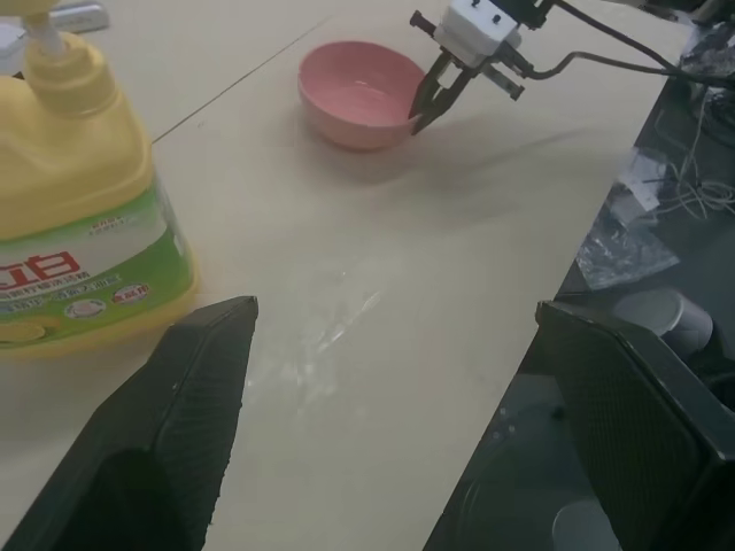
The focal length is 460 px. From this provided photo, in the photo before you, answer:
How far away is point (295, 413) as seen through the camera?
31.8 centimetres

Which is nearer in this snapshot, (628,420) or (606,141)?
(628,420)

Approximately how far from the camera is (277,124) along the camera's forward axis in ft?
1.475

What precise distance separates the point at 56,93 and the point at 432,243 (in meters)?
0.285

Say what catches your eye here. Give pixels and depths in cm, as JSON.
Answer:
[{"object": "yellow bottle", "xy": [69, 217], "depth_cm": 22.1}]

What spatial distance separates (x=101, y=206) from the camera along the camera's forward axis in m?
0.221

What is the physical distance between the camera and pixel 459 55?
0.366 meters

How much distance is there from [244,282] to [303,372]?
8.8 cm

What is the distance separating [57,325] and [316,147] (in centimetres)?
26.5

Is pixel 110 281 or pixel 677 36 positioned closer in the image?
pixel 110 281

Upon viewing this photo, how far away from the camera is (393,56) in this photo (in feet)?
1.504

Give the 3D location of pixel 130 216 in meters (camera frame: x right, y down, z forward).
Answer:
(-0.123, -0.032, 0.233)

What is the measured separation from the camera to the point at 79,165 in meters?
0.205

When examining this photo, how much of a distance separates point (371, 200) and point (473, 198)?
9.7 cm

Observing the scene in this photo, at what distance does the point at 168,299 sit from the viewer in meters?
0.303

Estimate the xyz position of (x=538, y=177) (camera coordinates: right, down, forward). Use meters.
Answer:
(0.169, -0.099, 0.445)

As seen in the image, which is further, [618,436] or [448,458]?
[448,458]

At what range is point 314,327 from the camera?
350 millimetres
